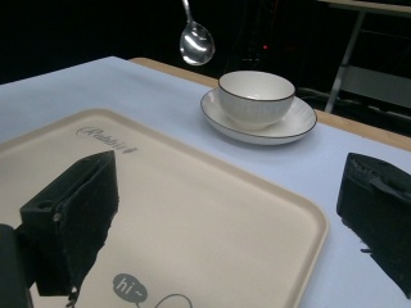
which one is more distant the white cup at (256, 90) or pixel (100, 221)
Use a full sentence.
Of the white cup at (256, 90) and pixel (100, 221), the one sitting further away is the white cup at (256, 90).

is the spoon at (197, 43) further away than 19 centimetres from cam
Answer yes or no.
yes

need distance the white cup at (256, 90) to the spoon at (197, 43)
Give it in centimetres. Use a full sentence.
From the white cup at (256, 90) to the spoon at (197, 43) it is 17.1 centimetres.

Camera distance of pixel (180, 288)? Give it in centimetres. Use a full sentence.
The estimated depth of pixel (180, 288) from the camera is 22.3 centimetres.

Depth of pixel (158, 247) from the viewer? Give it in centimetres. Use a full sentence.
The range from the camera to pixel (158, 247) is 25.4 centimetres.

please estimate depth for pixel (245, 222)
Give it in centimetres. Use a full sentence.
The depth of pixel (245, 222) is 28.5 centimetres.

